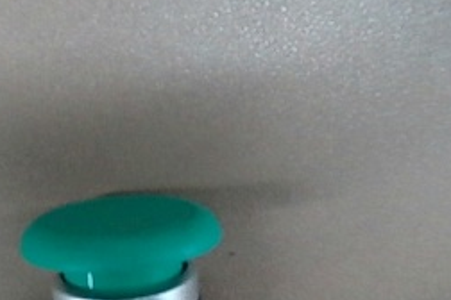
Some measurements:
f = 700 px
[request] Depth reading at the green-capped button? Give it in mm.
[reply] 137 mm, roughly.
[request] From end to end, how long is the green-capped button? Give it in mm.
[reply] That's around 39 mm.
